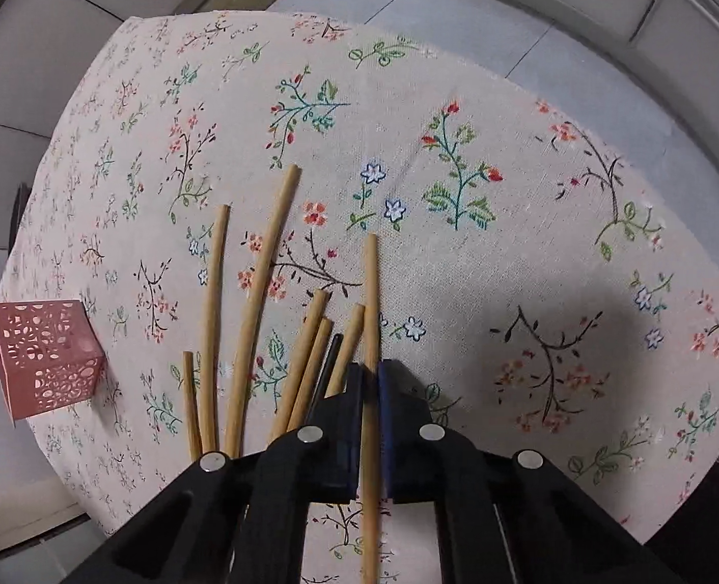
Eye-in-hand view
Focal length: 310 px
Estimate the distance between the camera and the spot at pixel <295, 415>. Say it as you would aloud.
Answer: Thirteen centimetres.
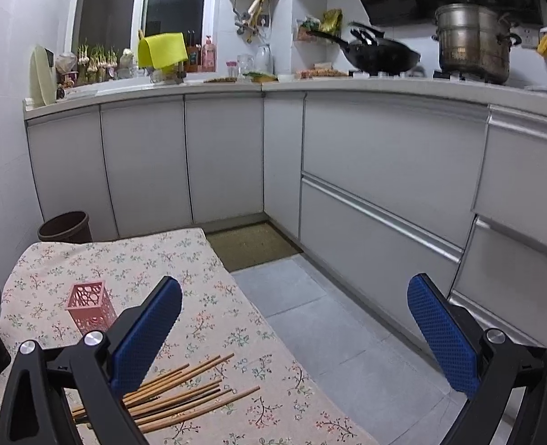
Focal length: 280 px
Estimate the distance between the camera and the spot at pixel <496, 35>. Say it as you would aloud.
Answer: Forty-six centimetres.
